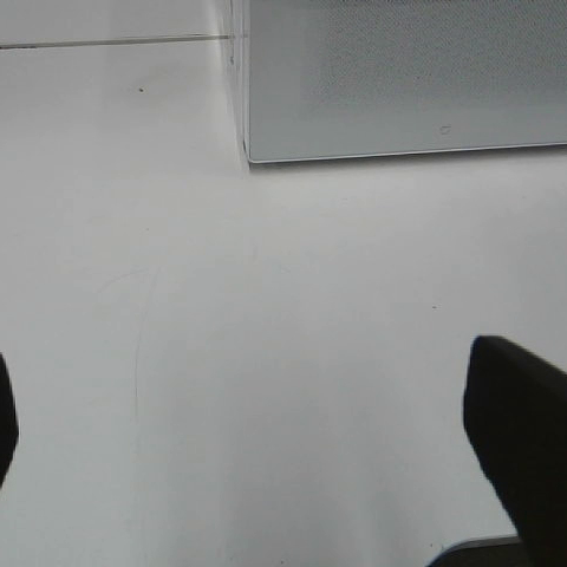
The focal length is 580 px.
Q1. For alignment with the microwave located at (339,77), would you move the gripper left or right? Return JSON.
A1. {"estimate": "right"}

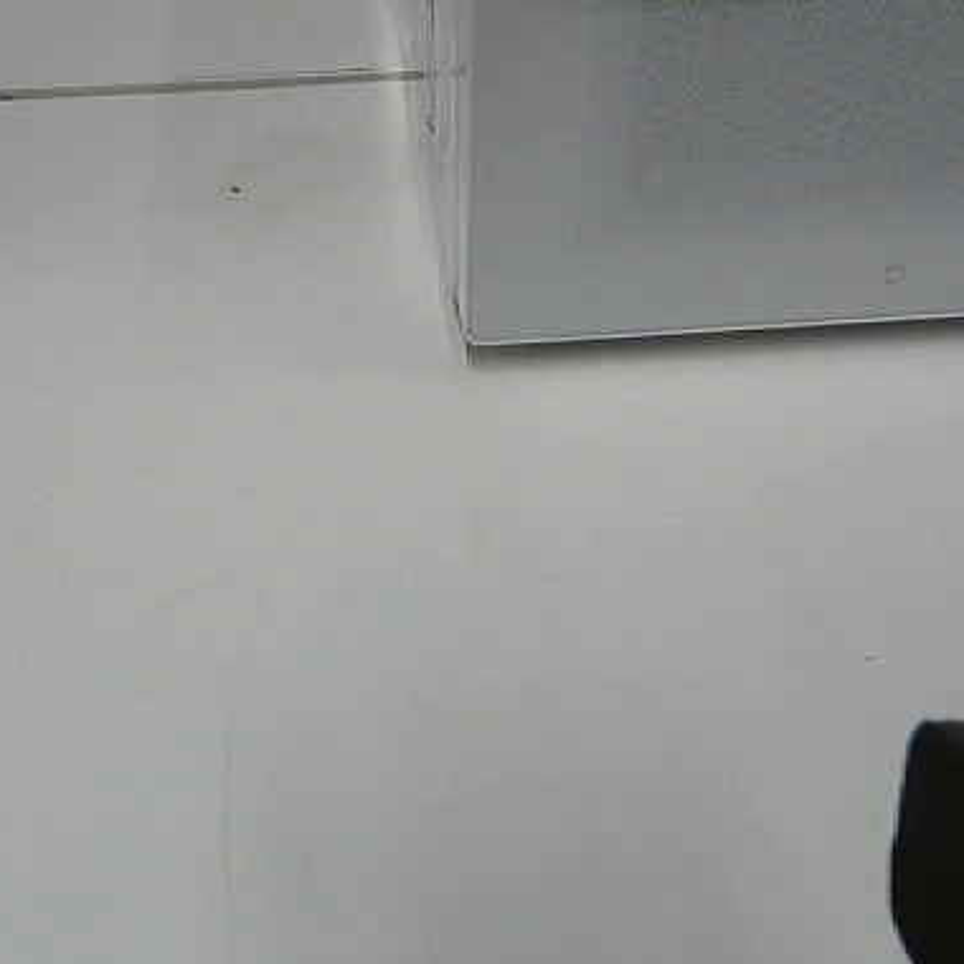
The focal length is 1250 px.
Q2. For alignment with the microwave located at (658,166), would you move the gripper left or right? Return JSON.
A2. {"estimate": "right"}

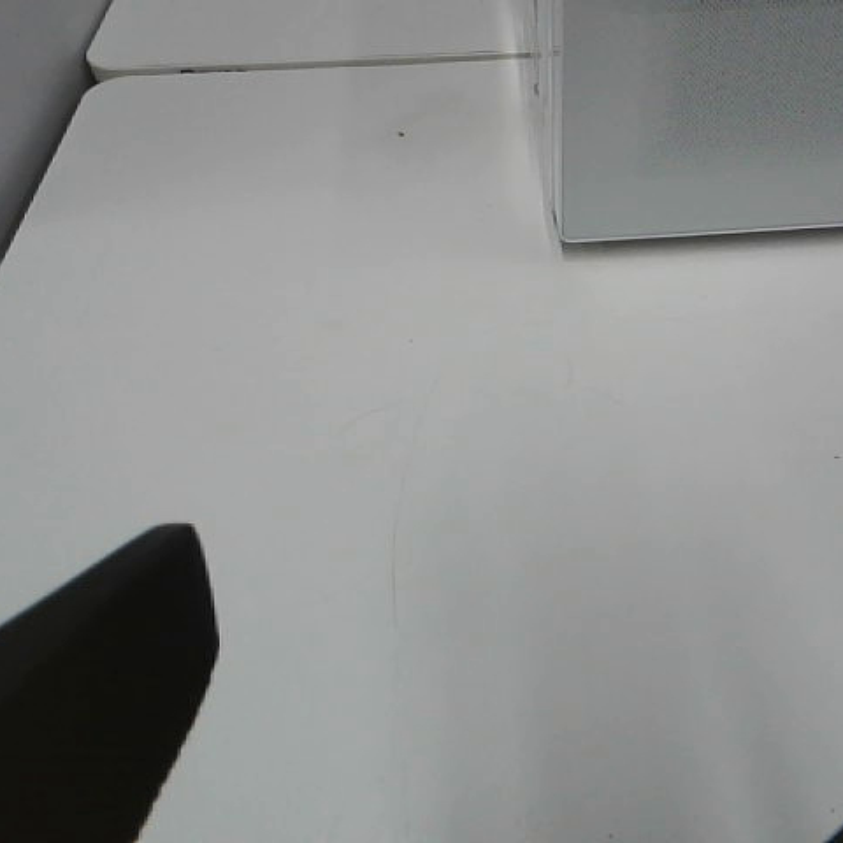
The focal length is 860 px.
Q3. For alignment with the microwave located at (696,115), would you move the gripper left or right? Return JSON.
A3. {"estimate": "right"}

